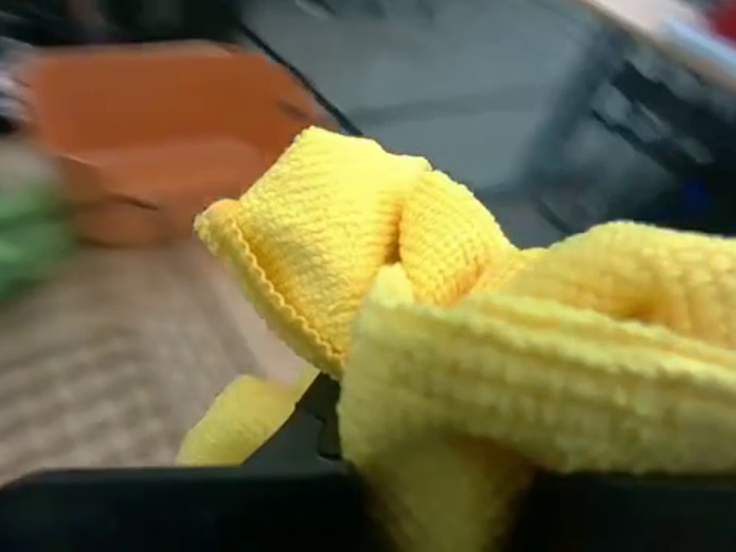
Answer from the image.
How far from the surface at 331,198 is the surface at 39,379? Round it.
39 cm
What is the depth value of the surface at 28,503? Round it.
3 cm
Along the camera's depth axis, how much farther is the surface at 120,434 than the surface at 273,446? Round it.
31 cm
